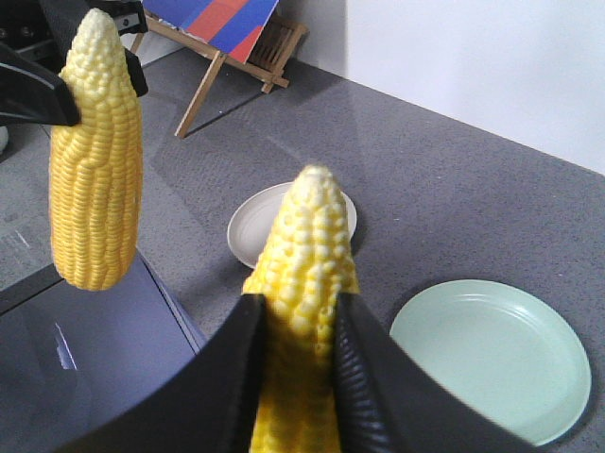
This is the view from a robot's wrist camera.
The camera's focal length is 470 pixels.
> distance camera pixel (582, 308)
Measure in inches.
Looks like 21.2 in.
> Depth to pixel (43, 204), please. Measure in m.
Looks like 0.912 m.
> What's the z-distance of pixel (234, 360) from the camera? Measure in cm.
7.9 cm.
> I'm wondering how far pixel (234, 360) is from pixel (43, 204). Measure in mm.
Just about 970 mm.
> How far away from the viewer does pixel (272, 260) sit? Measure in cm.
Somewhere near 10.9 cm.
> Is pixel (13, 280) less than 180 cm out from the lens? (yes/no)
yes
